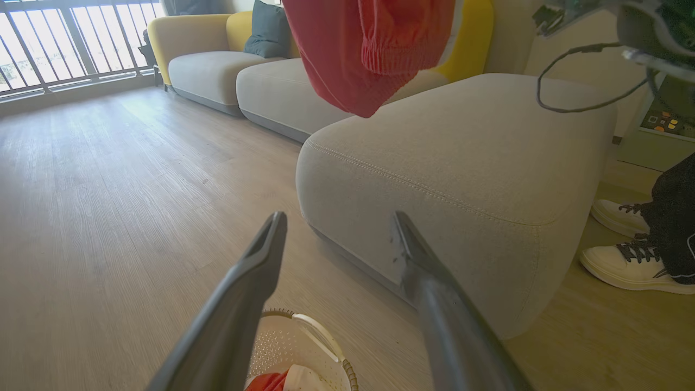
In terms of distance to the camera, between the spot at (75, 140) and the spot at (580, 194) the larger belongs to the spot at (75, 140).
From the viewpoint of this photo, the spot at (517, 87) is 86 cm away.
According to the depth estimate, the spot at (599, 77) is 120 cm from the camera.
